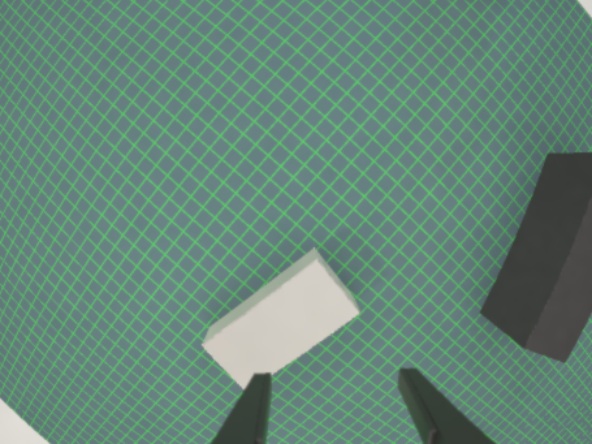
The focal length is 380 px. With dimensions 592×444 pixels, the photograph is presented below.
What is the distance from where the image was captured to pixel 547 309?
169 millimetres

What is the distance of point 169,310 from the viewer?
8.87 inches

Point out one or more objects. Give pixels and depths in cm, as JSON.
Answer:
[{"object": "block", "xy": [281, 320], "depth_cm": 19.8}]

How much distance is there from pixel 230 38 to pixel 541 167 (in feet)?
0.698

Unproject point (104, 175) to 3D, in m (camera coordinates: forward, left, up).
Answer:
(0.213, 0.117, 0.028)

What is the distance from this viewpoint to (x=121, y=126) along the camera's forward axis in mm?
209

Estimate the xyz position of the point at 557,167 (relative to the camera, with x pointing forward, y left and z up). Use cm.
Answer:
(19.8, -16.3, 3.4)

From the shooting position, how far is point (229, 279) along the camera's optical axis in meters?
0.223

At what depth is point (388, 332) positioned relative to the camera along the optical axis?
0.751 ft

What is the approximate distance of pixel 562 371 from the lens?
0.781 ft

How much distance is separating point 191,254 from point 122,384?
4.44 inches

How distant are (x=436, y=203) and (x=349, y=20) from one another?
0.121 metres

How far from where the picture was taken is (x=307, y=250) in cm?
22.1

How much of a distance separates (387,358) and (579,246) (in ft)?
0.448

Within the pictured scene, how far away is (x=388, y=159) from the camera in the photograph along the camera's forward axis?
0.702ft
